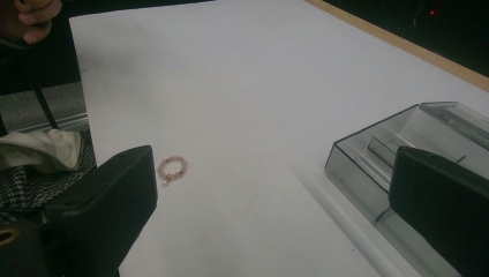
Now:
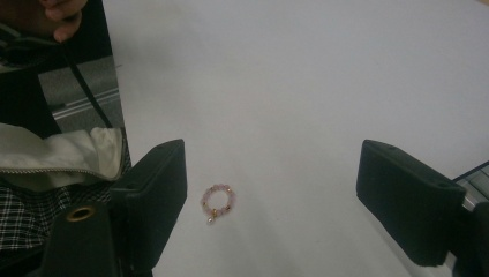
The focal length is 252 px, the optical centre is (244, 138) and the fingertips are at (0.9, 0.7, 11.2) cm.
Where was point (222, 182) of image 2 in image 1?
[177, 154]
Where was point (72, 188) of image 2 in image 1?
[28, 170]
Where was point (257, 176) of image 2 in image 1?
[208, 150]
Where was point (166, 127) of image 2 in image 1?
[127, 116]
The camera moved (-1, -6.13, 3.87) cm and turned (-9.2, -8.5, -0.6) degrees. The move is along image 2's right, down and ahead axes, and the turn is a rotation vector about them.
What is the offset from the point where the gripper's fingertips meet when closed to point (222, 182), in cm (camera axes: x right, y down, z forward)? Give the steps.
Match in image 1: (177, 154)
Lens distortion: small
Corrected for the turn = (177, 154) rotated by (9.2, 8.5, 0.6) degrees = (216, 113)
Shift in y = 113 - 182 = -69 px
Pixels from centre = 113 - 138 = -25 px
Depth = (focal length * move down - pixels from centre * move ahead) / shift = (252 * (-6.13) - (-25) * 3.87) / (-69) = (-1544.76 - (-96.75)) / (-69) = -1448.01 / (-69) = 21.0 cm
Right of the camera = (x - centre x) * depth / focal length = (222 - 244) * 21.0 / 252 = -1.8 cm
Down from the camera = (y - centre y) * depth / focal length = (182 - 138) * 21.0 / 252 = 3.7 cm
Offset = (right, down, depth) - fingertips = (-1.8, 3.7, 21.0) - (0.9, 0.7, 11.2) = (-2.7, 3.0, 9.8) cm
Between the fingers? no
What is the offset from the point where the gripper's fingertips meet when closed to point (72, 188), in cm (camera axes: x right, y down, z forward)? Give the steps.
Match in image 1: (28, 170)
Lens distortion: small
Corrected for the turn = (28, 170) rotated by (9.2, 8.5, 0.6) degrees = (87, 126)
Shift in y = 126 - 188 = -62 px
Pixels from centre = 126 - 138 = -12 px
Depth = (focal length * move down - pixels from centre * move ahead) / shift = (252 * (-6.13) - (-12) * 3.87) / (-62) = (-1544.76 - (-46.44)) / (-62) = -1498.32 / (-62) = 24.2 cm
Right of the camera ~ -16.7 cm
Down from the camera ~ 4.9 cm
Offset = (right, down, depth) - fingertips = (-16.7, 4.9, 24.2) - (0.9, 0.7, 11.2) = (-17.6, 4.2, 13.0) cm
Between the fingers? no
